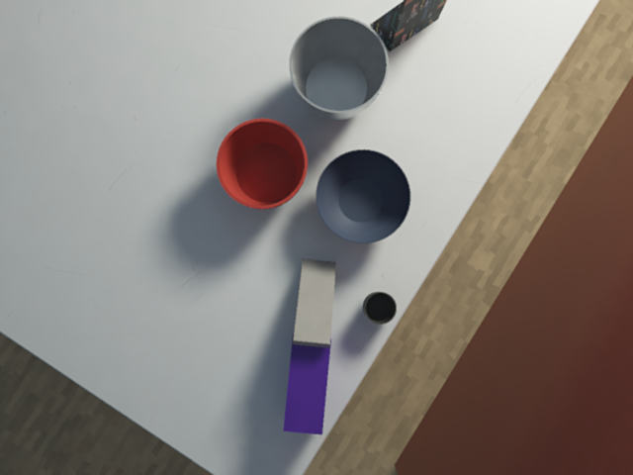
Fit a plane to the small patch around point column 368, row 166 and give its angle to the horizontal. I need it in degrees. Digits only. 46
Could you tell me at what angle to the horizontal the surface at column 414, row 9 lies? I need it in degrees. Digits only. 90
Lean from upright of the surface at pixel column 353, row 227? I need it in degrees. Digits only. 48
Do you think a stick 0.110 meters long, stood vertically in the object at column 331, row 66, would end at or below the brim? no
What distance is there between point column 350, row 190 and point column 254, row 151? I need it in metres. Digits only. 0.126
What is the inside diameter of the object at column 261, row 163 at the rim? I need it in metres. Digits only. 0.095
